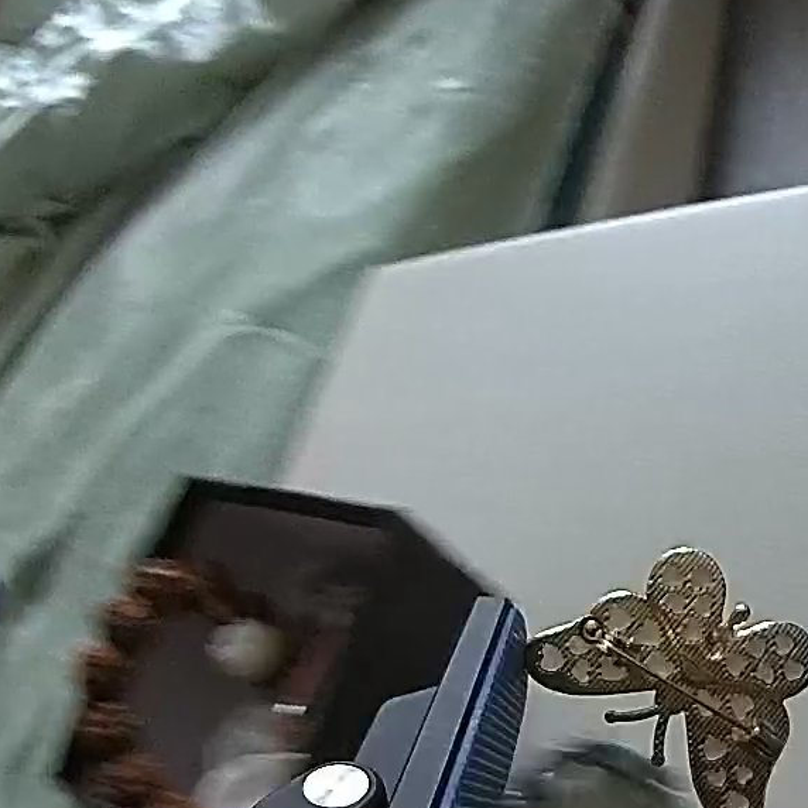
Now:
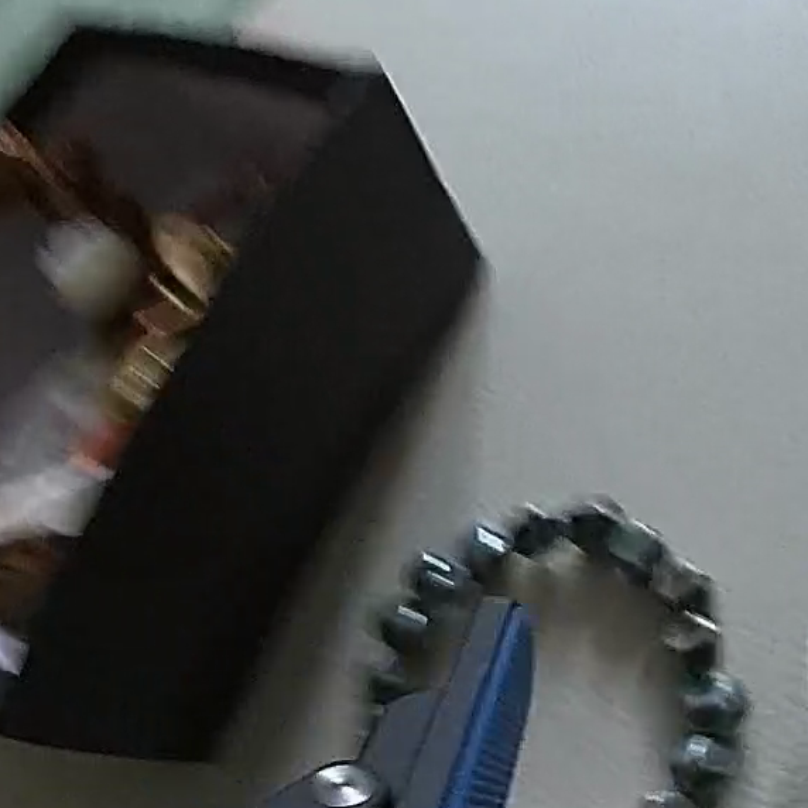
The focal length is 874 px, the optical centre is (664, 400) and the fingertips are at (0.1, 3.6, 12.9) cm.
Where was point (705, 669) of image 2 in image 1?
out of view
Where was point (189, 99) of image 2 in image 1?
[284, 529]
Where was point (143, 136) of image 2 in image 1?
[257, 554]
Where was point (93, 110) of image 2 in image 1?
[215, 539]
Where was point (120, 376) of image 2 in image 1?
[282, 713]
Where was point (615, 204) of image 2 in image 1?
[580, 539]
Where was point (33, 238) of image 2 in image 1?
[201, 633]
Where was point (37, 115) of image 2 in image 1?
[177, 547]
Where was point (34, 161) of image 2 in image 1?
[189, 580]
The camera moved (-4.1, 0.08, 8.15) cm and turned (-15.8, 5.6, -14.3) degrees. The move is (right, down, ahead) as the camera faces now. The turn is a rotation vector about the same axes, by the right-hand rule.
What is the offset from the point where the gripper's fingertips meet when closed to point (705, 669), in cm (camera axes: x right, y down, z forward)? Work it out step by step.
Same point in image 1: out of view, so can't triangulate
Depth: about 13.2 cm
Right of the camera = (x - centre x) * depth / focal length = (705 - 664) * 13.2 / 874 = 0.6 cm
Down from the camera = (y - centre y) * depth / focal length = (669 - 400) * 13.2 / 874 = 4.1 cm
Offset = (right, down, depth) - fingertips = (0.6, 4.1, 13.2) - (0.1, 3.6, 12.9) = (0.5, 0.5, 0.3) cm
Between the fingers? yes
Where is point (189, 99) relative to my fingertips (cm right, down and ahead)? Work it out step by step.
Same point in image 1: (284, 529)
Lens distortion: too large to triangulate
Depth: about 15.4 cm
Right of the camera: about -9.8 cm
Down from the camera: about -6.3 cm
Offset = (right, down, depth) - fingertips = (-9.8, -6.3, 15.4) - (0.1, 3.6, 12.9) = (-9.9, -9.9, 2.5) cm
Between the fingers? no
